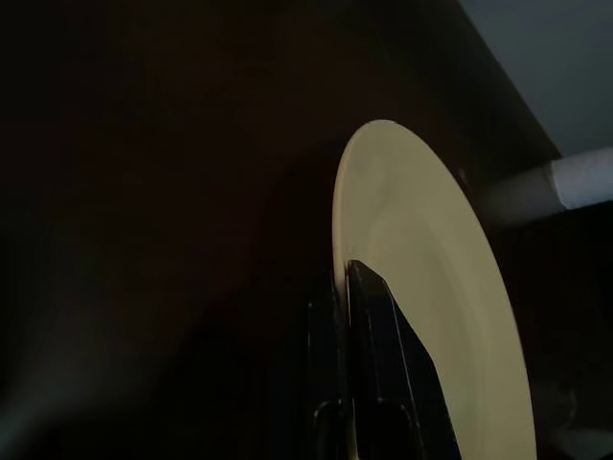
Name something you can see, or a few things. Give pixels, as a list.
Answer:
- yellow plate (420, 278)

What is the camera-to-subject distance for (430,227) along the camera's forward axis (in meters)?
0.214

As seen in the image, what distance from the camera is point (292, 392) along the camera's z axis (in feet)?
0.220

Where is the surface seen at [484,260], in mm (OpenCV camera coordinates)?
(102, 18, 230)

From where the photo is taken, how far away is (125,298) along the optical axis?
0.101 metres

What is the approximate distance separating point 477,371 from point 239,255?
0.154 metres

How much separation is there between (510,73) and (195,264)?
635mm

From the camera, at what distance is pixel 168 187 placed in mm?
122

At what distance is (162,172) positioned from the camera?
0.402ft

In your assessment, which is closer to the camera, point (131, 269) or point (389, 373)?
point (389, 373)

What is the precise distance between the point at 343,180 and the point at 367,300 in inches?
1.73

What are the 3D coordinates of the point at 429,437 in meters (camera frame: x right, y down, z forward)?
(0.019, 0.033, 0.061)

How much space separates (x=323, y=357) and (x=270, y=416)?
1.4 cm

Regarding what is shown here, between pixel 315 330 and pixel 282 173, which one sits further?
pixel 282 173

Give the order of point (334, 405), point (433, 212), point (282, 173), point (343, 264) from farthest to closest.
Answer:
point (433, 212)
point (282, 173)
point (343, 264)
point (334, 405)

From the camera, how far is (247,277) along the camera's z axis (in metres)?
0.127

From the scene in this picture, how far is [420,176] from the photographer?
200 millimetres

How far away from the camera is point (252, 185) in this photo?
146 mm
